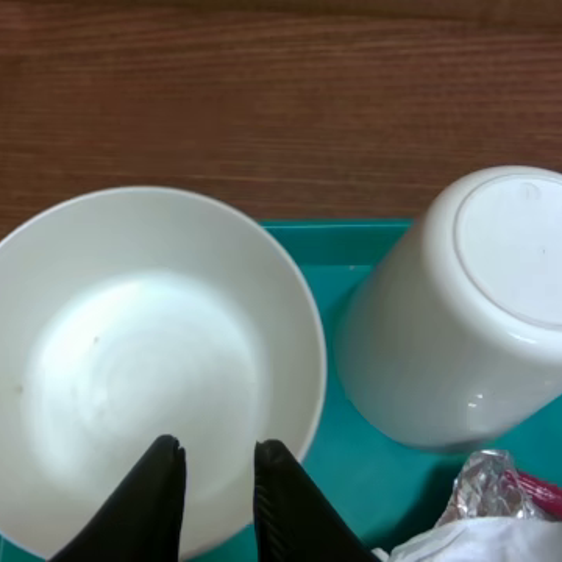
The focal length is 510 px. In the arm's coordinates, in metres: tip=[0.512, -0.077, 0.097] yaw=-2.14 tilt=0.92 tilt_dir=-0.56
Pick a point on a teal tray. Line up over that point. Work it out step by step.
Teal tray: pixel (384, 483)
Going straight down, the gripper lands at: (220, 494)
Error right in the image ~ 0.060 m
Error up in the image ~ 0.005 m
Image right, in the arm's axes = (cos(yaw), sin(yaw)) = (cos(-2.14), sin(-2.14)) = (-0.539, -0.842)
Image up, in the arm's axes = (-sin(yaw), cos(yaw)) = (0.842, -0.539)
Move = error right * image right + error up * image up = 0.060 * (-0.539, -0.842) + 0.005 * (0.842, -0.539) = (-0.028, -0.053) m
New position = tip + move = (0.512, -0.077) + (-0.028, -0.053) = (0.484, -0.130) m
Distance to move = sqrt((-0.028)**2 + (-0.053)**2) = 0.060 m
Lined up before the move (within 0.02 m)? 0.060 >= 0.02, so no
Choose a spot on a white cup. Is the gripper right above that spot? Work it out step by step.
White cup: pixel (503, 302)
Going straight down, the gripper lands at: (220, 494)
Error right in the image ~ 0.069 m
Error up in the image ~ 0.039 m
Image right, in the arm's axes = (cos(yaw), sin(yaw)) = (cos(-2.14), sin(-2.14)) = (-0.539, -0.842)
Image up, in the arm's axes = (-sin(yaw), cos(yaw)) = (0.842, -0.539)
Move = error right * image right + error up * image up = 0.069 * (-0.539, -0.842) + 0.039 * (0.842, -0.539) = (-0.004, -0.079) m
New position = tip + move = (0.512, -0.077) + (-0.004, -0.079) = (0.508, -0.156) m
Distance to move = sqrt((-0.004)**2 + (-0.079)**2) = 0.079 m
Lined up (within 0.02 m)? 0.079 >= 0.02, so no
